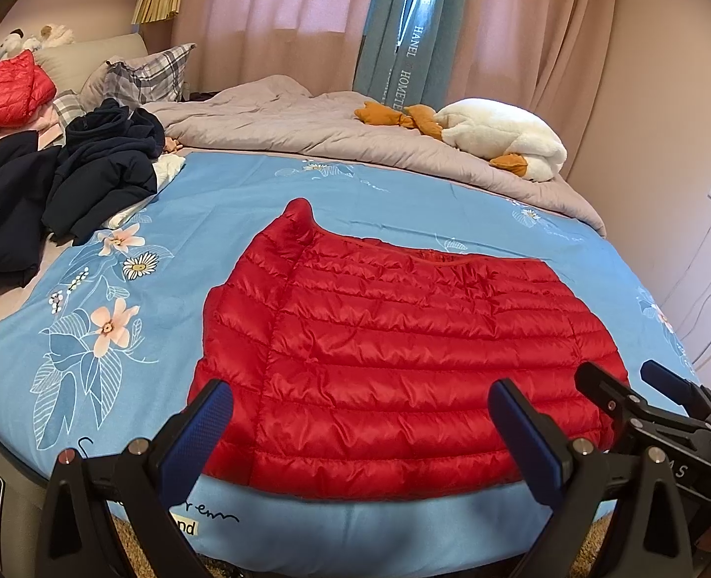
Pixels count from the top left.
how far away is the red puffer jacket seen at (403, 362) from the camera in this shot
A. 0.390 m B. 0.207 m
B. 0.207 m
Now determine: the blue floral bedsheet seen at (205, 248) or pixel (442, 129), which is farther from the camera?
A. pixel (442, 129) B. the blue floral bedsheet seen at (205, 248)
A. pixel (442, 129)
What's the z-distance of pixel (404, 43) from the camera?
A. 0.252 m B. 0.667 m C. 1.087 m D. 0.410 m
C. 1.087 m
